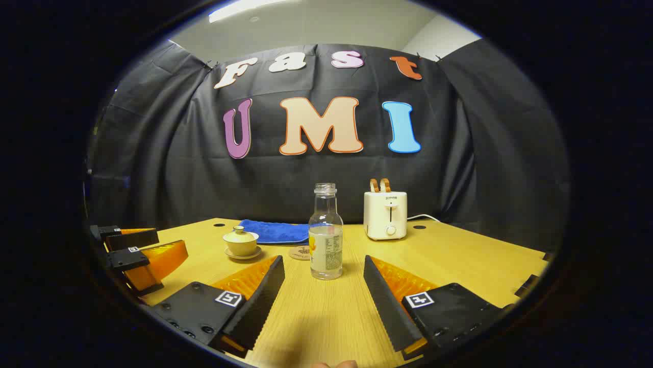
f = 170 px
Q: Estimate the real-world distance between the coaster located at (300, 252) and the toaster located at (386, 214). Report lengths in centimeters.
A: Somewhere around 26.5 centimeters.
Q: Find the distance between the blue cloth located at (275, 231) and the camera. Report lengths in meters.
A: Around 0.473 meters.
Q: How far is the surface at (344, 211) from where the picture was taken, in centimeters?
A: Its depth is about 69.3 centimeters.
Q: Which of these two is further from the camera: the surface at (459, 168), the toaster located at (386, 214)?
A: The more distant is the surface at (459, 168).
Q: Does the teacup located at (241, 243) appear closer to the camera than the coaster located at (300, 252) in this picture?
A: Yep
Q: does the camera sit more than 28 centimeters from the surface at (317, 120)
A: Yep
